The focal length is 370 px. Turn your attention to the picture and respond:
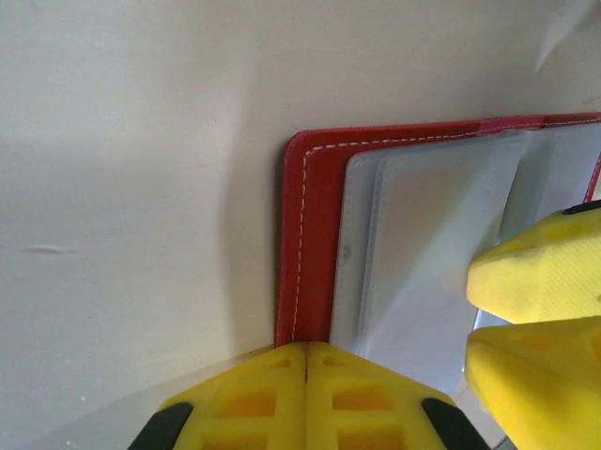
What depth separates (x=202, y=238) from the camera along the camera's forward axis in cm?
6.9

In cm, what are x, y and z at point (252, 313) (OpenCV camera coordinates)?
(-1.1, 2.0, 8.2)

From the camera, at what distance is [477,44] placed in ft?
0.309

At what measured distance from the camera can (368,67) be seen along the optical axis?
0.253 ft

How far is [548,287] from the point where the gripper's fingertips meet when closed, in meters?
0.072

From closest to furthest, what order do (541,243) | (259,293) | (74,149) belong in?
(74,149) → (259,293) → (541,243)

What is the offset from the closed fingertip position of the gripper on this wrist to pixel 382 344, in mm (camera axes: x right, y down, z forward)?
(21, -1, 9)

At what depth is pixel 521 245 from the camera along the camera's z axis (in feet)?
0.353

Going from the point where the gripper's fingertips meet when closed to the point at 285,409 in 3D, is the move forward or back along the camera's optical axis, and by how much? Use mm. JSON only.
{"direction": "back", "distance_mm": 32}

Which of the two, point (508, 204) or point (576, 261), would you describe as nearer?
point (576, 261)

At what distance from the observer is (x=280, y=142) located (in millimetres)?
71

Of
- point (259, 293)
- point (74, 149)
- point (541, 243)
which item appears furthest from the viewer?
point (541, 243)

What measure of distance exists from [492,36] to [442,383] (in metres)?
0.118

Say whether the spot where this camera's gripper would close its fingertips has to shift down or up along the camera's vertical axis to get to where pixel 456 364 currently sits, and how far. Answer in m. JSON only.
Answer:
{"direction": "down", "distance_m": 0.019}

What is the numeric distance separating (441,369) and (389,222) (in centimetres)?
7.8

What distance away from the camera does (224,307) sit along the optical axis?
77 millimetres

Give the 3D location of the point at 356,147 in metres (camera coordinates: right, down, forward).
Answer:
(0.012, -0.016, 0.077)

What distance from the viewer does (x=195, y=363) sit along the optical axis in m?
0.078

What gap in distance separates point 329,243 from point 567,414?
0.052 meters

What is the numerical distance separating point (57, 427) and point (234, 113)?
0.064 meters

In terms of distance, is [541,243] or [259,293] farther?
[541,243]

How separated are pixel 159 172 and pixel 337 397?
5.3 centimetres

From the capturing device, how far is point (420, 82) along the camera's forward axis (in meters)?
0.087

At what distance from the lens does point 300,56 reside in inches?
2.65

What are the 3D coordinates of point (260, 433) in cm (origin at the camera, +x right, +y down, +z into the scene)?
(-0.6, 3.4, 5.9)

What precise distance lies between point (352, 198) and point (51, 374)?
63 millimetres

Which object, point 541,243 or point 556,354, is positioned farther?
point 541,243
